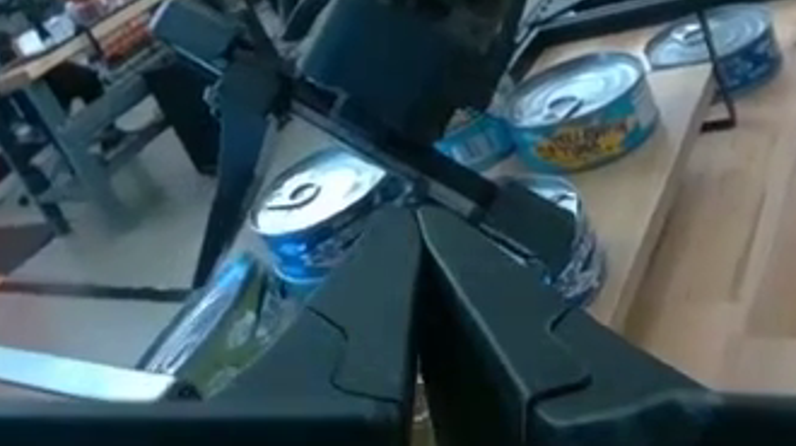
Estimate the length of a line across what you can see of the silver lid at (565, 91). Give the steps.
Real size ≈ 7.9 cm
Edges: (510, 110), (643, 66)
Size in the image = sqrt((643 - 510)^2 + (110 - 66)^2) = 140 px
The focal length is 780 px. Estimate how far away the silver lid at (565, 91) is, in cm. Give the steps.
Depth = focal length * real size / size in the image = 780 * 7.9 / 140 = 44.0 cm
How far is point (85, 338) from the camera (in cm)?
269.7
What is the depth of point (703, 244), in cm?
40.6
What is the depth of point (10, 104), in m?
3.767
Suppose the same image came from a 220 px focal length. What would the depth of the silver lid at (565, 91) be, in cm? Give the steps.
Depth = focal length * real size / size in the image = 220 * 7.9 / 140 = 12.4 cm
